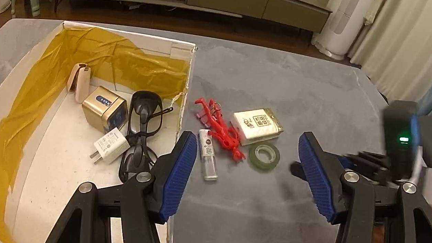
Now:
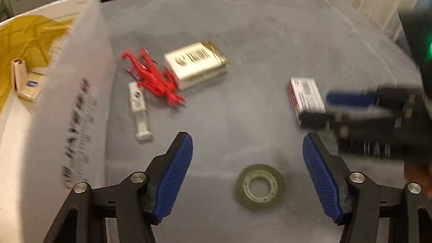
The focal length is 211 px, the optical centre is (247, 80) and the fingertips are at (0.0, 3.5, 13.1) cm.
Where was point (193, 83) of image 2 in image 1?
[253, 142]
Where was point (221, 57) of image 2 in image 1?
[278, 126]
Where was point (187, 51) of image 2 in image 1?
[254, 115]
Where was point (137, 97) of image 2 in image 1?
[208, 144]
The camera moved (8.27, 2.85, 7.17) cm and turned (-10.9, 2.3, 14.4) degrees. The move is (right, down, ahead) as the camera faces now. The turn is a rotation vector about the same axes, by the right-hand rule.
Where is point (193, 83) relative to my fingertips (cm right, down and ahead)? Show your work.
Same point in image 1: (253, 142)
Lens distortion: small
Corrected for the turn = (253, 142) rotated by (10.9, -2.3, -14.4) degrees = (254, 98)
Shift in x = 254 - 193 = 61 px
Pixels from centre = 254 - 247 = 7 px
Depth = (focal length * move right - pixels from centre * move ahead) / shift = (211 * 8.27 - 7 * 7.17) / 61 = (1744.97 - 50.19) / 61 = 1694.78 / 61 = 27.8 cm
Right of the camera = (x - centre x) * depth / focal length = (193 - 247) * 27.8 / 211 = -7.1 cm
Down from the camera = (y - centre y) * depth / focal length = (83 - 80) * 27.8 / 211 = 0.4 cm
From the fingertips = (right, down, depth) - fingertips = (-7.1, 0.4, 27.8) - (0.0, 3.5, 13.1) = (-7.1, -3.1, 14.7) cm
Between the fingers? no
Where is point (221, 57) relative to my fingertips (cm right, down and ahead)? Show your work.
Same point in image 1: (278, 126)
Lens distortion: small
Corrected for the turn = (278, 126) rotated by (10.9, -2.3, -14.4) degrees = (274, 78)
Shift in x = 274 - 221 = 53 px
Pixels from centre = 274 - 247 = 27 px
Depth = (focal length * move right - pixels from centre * move ahead) / shift = (211 * 8.27 - 27 * 7.17) / 53 = (1744.97 - 193.59) / 53 = 1551.38 / 53 = 29.3 cm
Right of the camera: about -3.7 cm
Down from the camera: about -3.3 cm
From the fingertips = (right, down, depth) - fingertips = (-3.7, -3.3, 29.3) - (0.0, 3.5, 13.1) = (-3.7, -6.8, 16.2) cm
Between the fingers? no
